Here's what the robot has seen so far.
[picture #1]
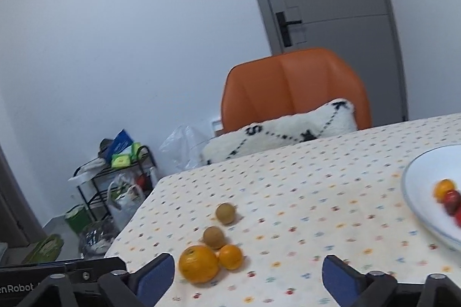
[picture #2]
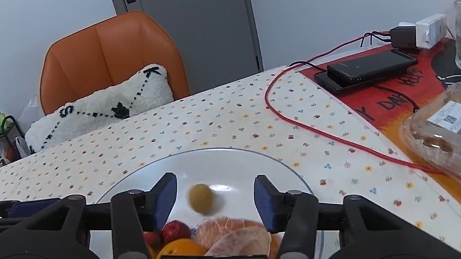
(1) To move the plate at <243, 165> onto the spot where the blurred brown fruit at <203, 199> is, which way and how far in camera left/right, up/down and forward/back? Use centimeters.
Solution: Left: 3.9 cm, down: 3.1 cm and back: 0.8 cm.
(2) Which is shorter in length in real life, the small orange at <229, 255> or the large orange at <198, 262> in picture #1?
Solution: The small orange.
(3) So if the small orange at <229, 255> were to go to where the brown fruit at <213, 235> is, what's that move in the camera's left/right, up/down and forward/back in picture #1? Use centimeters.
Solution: Left: 2.1 cm, up: 1.4 cm and forward: 3.9 cm.
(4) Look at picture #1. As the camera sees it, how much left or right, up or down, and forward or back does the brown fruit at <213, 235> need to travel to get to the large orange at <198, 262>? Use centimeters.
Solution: Left: 0.9 cm, down: 1.9 cm and back: 4.9 cm.
